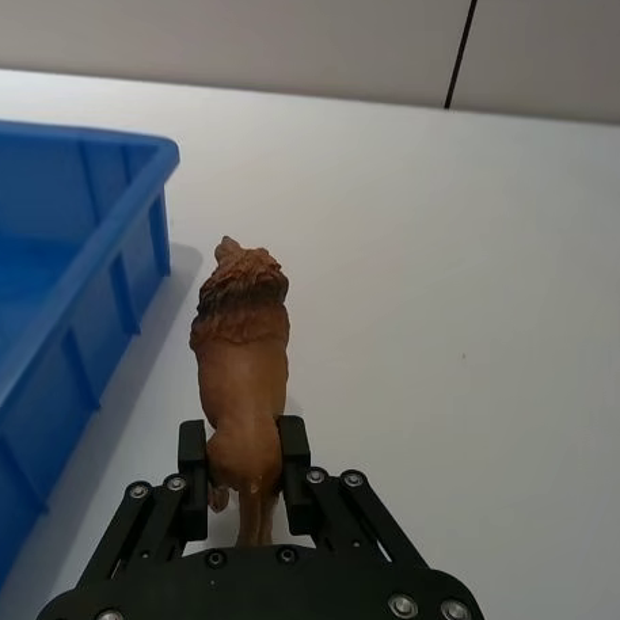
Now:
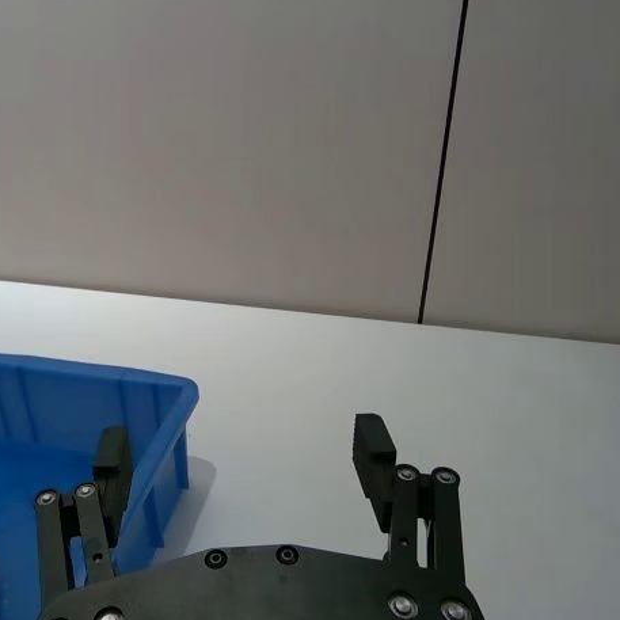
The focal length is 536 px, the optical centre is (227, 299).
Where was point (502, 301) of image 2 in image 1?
[550, 80]
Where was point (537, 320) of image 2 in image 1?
[589, 104]
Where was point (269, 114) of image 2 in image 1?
out of view
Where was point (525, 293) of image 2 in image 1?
[581, 68]
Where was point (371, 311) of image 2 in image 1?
[389, 96]
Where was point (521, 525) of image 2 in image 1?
[556, 315]
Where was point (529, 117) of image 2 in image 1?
out of view
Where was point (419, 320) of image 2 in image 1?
[447, 106]
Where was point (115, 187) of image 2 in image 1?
out of view
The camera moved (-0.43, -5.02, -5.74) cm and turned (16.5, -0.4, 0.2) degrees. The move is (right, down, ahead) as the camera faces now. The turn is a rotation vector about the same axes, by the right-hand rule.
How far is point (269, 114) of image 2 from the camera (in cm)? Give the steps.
Same point in image 1: out of view, so can't triangulate
Estimated depth: about 49.0 cm
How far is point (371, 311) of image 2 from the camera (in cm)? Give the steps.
Same point in image 1: (389, 96)
Lens distortion: small
With the camera's turn undone = (389, 96) rotated by (-16.5, 0.4, -0.2) degrees = (382, 258)
Parallax in y = 258 - 311 = -53 px
Pixels from centre = 258 - 299 = -41 px
Depth = (focal length * move down - pixels from centre * move ahead) / parallax = (536 * (-5.02) - (-41) * (-5.74)) / (-53) = (-2690.72 - 235.34) / (-53) = -2926.06 / (-53) = 55.2 cm
